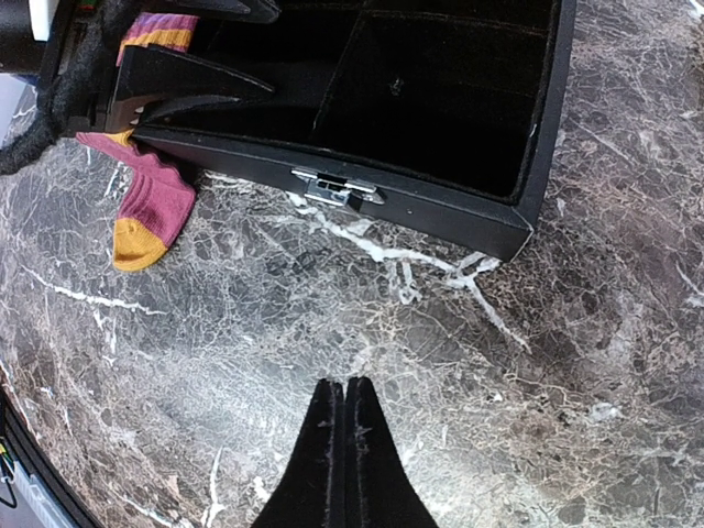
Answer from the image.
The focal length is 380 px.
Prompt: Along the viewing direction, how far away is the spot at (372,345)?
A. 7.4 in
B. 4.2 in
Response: A

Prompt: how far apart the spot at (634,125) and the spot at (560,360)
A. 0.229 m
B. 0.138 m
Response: B

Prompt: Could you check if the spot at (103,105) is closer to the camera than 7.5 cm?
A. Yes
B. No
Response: B

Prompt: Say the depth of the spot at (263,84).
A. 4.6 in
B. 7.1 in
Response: B

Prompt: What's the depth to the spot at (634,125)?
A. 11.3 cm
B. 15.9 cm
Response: B

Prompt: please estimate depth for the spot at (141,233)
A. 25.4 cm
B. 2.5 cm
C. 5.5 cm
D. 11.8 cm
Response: A

